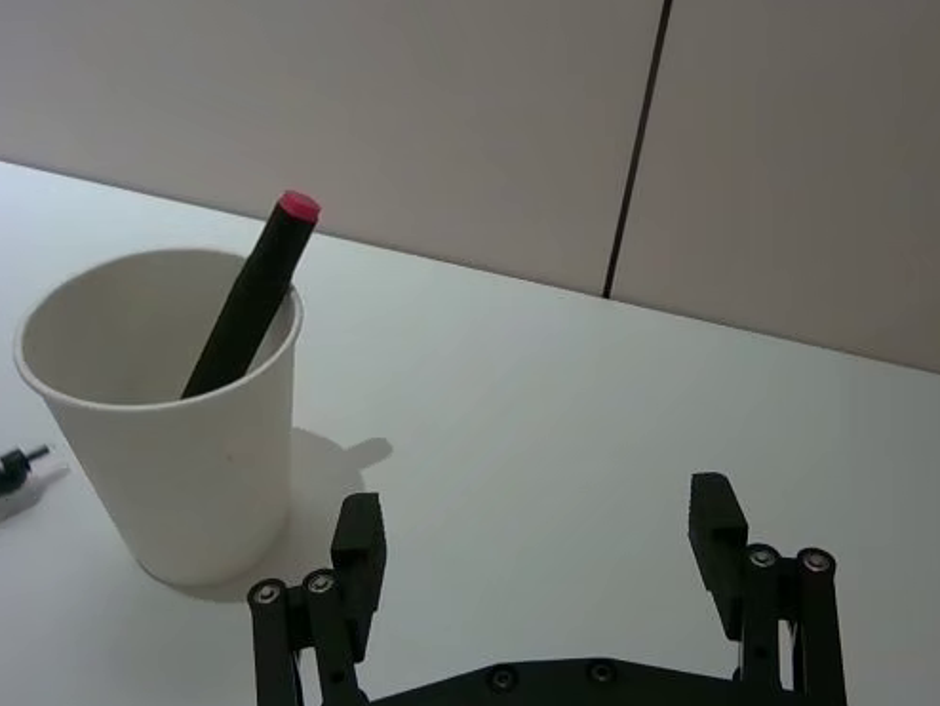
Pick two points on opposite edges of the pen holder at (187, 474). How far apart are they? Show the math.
Actual size ≈ 12.9 cm
Edges: (113, 261), (279, 528)
Apparent size = sqrt((279 - 113)^2 + (528 - 261)^2) = 314 px
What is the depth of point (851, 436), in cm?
42.0
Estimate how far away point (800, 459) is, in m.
0.40
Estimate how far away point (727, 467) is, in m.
0.39
